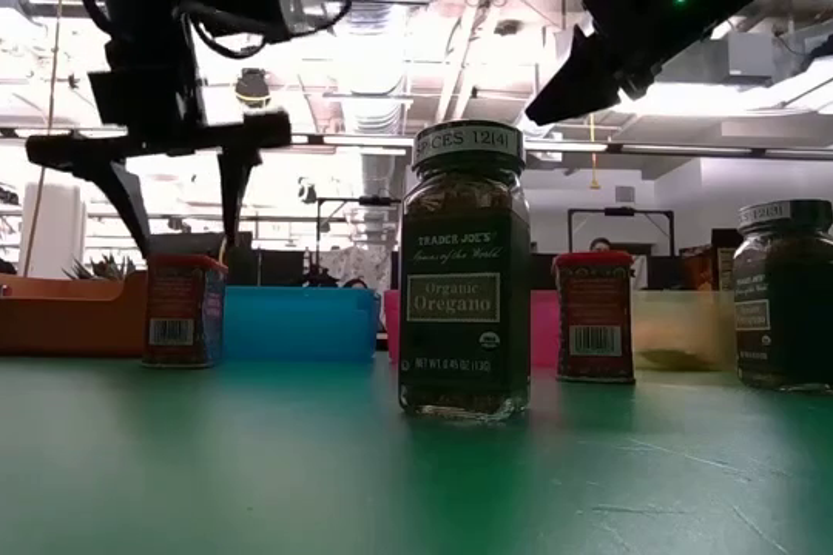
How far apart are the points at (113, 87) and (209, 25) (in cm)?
9.7
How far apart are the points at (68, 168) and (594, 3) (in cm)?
40.6
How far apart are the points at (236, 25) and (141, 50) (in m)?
0.068
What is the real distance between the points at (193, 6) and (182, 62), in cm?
7.7
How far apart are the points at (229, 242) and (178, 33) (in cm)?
15.4
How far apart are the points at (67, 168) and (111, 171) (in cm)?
7.4
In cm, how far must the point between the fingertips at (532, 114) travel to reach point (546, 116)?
1.8
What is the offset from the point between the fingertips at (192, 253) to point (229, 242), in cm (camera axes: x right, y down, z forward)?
2.9, -0.8, -0.2
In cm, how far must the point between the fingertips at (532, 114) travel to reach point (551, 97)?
3.4
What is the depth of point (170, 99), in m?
0.310
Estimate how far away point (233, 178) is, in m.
0.376
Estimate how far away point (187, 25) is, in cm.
37.2
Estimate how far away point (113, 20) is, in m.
0.350
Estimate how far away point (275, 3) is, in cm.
35.1
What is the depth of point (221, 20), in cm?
35.7
